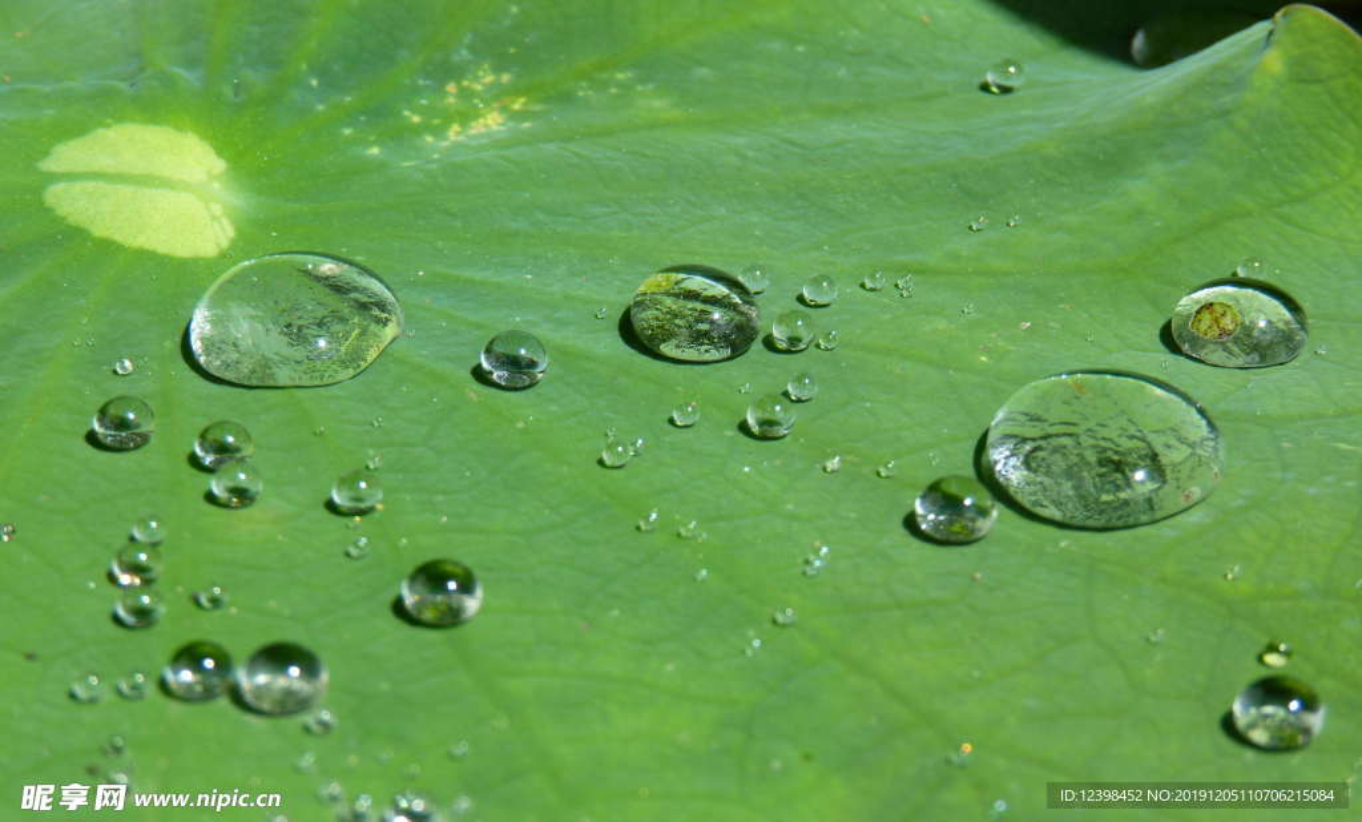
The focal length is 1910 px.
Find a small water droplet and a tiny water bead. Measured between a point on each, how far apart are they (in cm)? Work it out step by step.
Small water droplet: pixel (1278, 713), depth ~ 8.5 cm
Tiny water bead: pixel (1104, 448), depth ~ 9.5 cm
Gap across the image ~ 1.3 cm
Depth gap = 9.5 - 8.5 = 1.0 cm
Total distance = sqrt(gap across the image**2 + depth gap**2) = sqrt(1.3**2 + 1.0**2) = 1.6 cm
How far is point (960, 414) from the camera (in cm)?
9.8
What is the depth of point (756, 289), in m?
0.106
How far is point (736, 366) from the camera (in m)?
0.101
